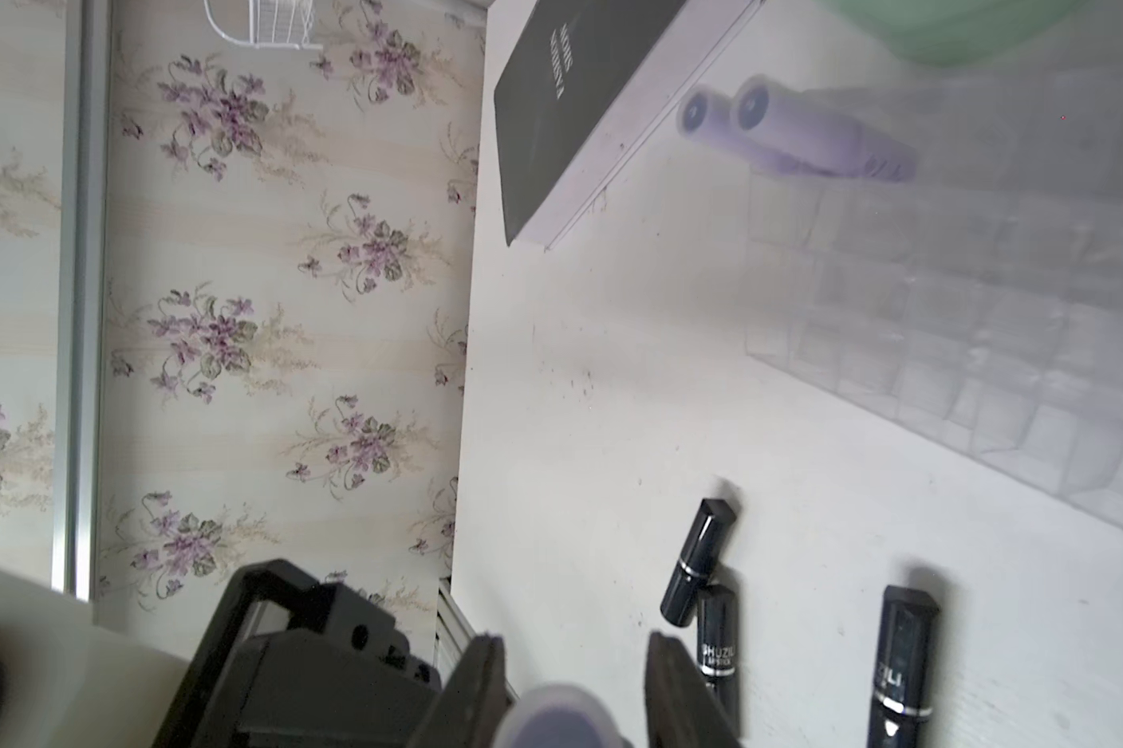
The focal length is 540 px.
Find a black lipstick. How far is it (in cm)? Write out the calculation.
Position in the image: (715, 516)
Edge pixels: (671, 623), (722, 500)
Span in pixels = sqrt((722 - 671)**2 + (623 - 500)**2) = 133 px
Real span ~ 7.6 cm
Distance from the camera = focal length * real span / span in pixels = 540 * 7.6 / 133 = 30.9 cm
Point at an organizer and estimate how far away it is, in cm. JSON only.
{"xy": [1040, 304], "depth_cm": 18.3}
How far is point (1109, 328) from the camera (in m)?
0.169
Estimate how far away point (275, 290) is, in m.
0.611
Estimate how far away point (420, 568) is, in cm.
72.1
